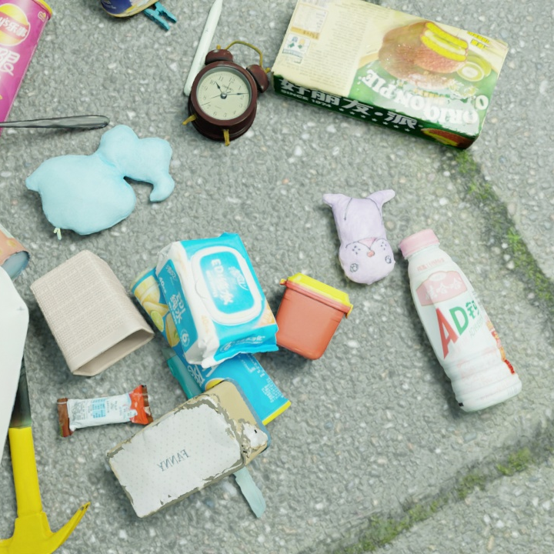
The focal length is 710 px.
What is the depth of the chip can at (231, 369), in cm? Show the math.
Opposite edges: (131, 284), (282, 413)
Real span parallel to the image plane: about 21.9 cm
Span in pixels = sqrt((282 - 131)^2 + (413 - 284)^2) = 199 px
Distance = focal length * real span / span in pixels = 710 * 21.9 / 199 = 78.1 cm
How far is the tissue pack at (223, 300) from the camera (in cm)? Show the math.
Opposite edges: (179, 240), (218, 364)
Real span parallel to the image plane: about 13.4 cm
Span in pixels = sqrt((218 - 179)^2 + (364 - 240)^2) = 130 px
Distance = focal length * real span / span in pixels = 710 * 13.4 / 130 = 73.2 cm
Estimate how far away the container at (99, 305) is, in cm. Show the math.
Opposite edges: (57, 266), (118, 361)
Real span parallel to the image plane: about 12.5 cm
Span in pixels = sqrt((118 - 57)^2 + (361 - 266)^2) = 113 px
Distance = focal length * real span / span in pixels = 710 * 12.5 / 113 = 78.5 cm
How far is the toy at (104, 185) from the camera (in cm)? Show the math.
Opposite edges: (43, 210), (171, 148)
Real span parallel to the image plane: about 16.7 cm
Span in pixels = sqrt((171 - 43)^2 + (210 - 148)^2) = 142 px
Distance = focal length * real span / span in pixels = 710 * 16.7 / 142 = 83.5 cm
